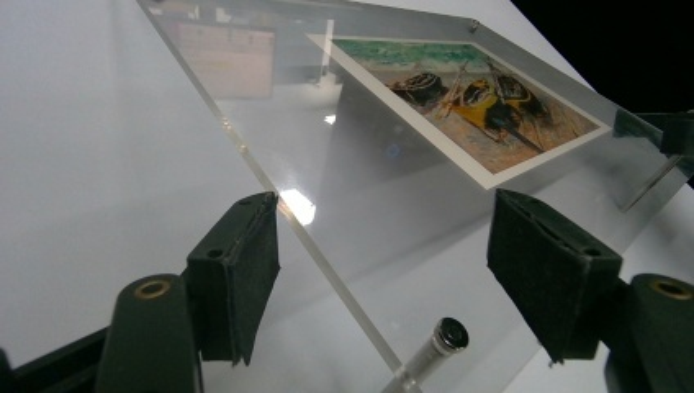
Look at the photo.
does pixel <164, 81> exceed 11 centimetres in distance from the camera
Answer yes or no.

Yes

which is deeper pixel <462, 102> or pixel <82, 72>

pixel <462, 102>

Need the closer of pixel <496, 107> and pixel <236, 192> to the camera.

pixel <236, 192>

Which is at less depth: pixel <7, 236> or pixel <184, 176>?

pixel <7, 236>

